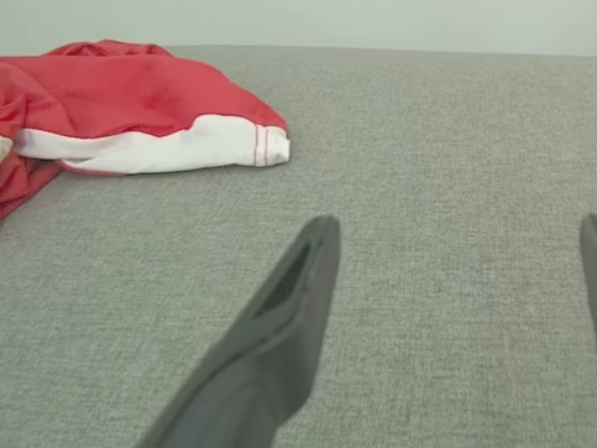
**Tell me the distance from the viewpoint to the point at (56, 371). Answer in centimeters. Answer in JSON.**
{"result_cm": 23.5}

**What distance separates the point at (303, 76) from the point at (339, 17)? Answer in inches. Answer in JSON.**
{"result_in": 9.2}

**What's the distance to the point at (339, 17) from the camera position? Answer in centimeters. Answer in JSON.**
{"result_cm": 61.5}

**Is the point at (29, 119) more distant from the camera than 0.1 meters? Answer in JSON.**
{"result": true}

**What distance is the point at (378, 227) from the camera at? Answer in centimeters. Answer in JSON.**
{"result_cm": 26.3}

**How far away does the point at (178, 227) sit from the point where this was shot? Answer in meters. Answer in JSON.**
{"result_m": 0.286}

